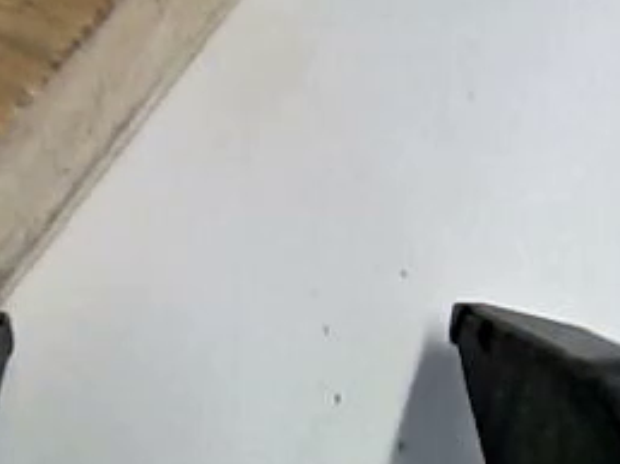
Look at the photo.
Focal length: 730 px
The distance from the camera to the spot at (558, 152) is 126 mm.
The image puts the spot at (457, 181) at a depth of 122 mm.
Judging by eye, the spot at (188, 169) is 120 mm from the camera.
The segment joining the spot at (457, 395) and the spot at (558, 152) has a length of 47 mm.
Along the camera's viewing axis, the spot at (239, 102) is 127 mm out.
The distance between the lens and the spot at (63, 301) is 107 mm.
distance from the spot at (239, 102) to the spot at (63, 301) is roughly 46 mm
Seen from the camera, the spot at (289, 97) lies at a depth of 128 mm.
